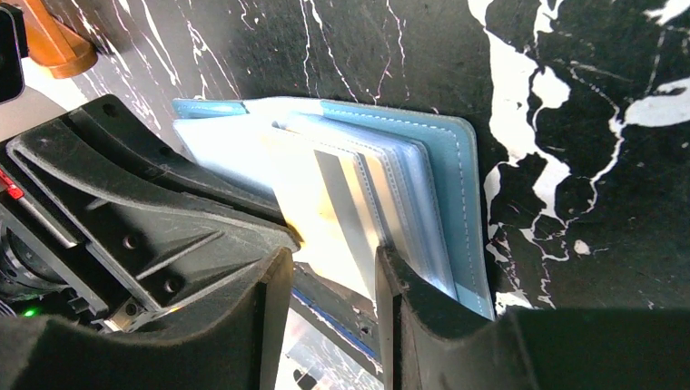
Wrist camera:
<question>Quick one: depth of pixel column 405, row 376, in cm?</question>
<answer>7.7 cm</answer>
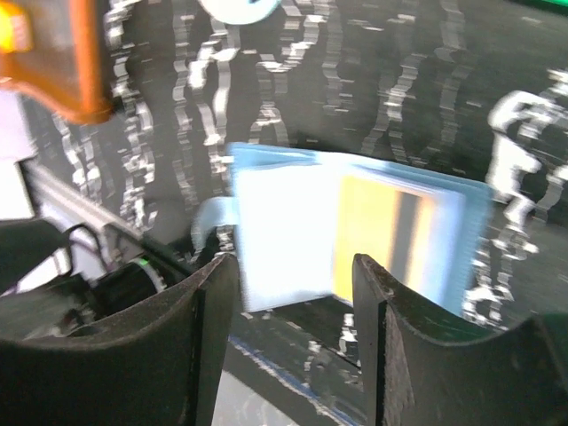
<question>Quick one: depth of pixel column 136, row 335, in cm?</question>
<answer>7.1 cm</answer>
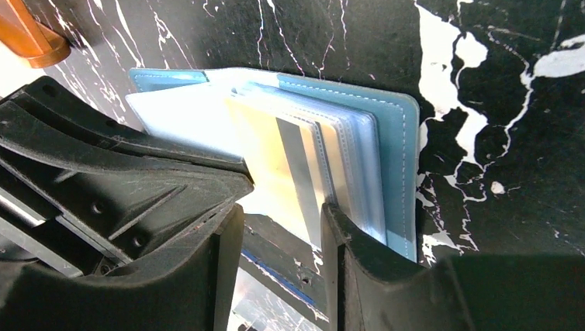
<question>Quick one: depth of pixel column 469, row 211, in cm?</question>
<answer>11.3 cm</answer>
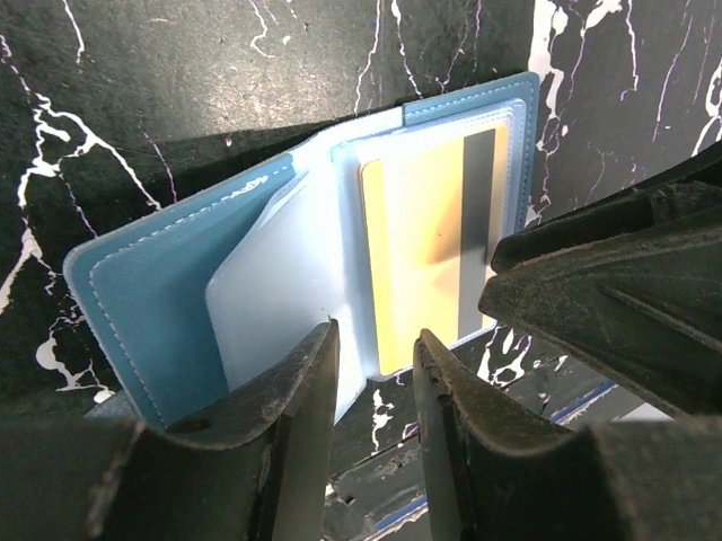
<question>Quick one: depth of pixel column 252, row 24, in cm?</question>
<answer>11.7 cm</answer>
